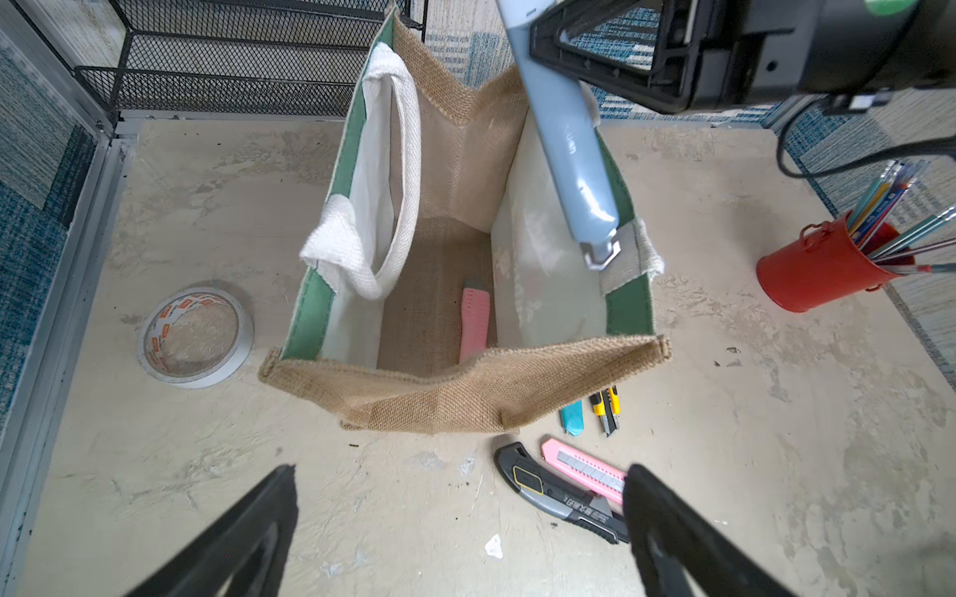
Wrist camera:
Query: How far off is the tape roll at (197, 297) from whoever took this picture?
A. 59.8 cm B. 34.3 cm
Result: B. 34.3 cm
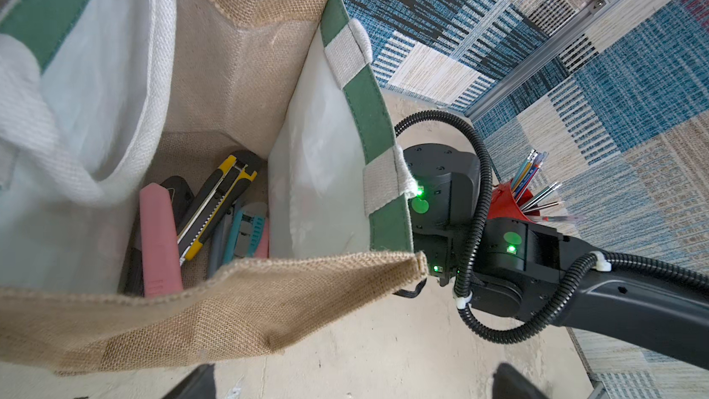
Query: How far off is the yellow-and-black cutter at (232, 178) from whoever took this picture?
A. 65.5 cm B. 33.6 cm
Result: B. 33.6 cm
